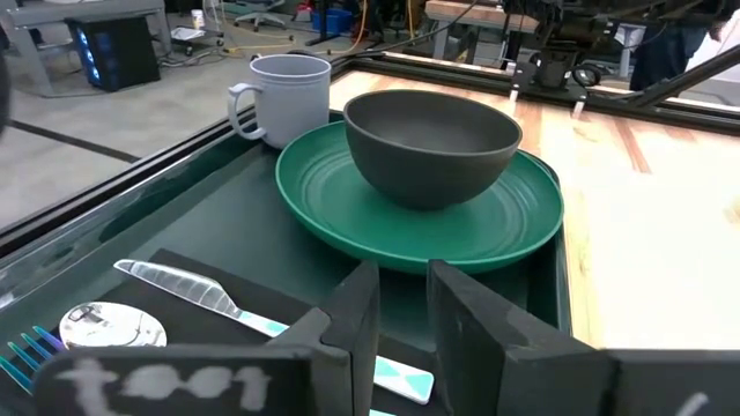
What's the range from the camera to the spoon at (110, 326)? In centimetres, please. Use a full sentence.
Looking through the camera, the spoon at (110, 326) is about 21.4 cm away.
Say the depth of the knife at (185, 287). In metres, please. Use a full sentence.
The camera is separated from the knife at (185, 287) by 0.252 m.
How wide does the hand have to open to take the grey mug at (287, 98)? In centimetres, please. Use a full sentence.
A grasp on the grey mug at (287, 98) requires a jaw opening of about 10.8 cm.
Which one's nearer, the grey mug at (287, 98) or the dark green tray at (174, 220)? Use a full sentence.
Depth-wise, of the grey mug at (287, 98) and the dark green tray at (174, 220), the nearer is the dark green tray.
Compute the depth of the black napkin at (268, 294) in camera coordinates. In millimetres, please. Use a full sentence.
Seen from the camera, the black napkin at (268, 294) lies at a depth of 257 mm.
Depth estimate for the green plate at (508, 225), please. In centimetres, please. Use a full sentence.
The camera sees the green plate at (508, 225) at a depth of 33.2 cm.
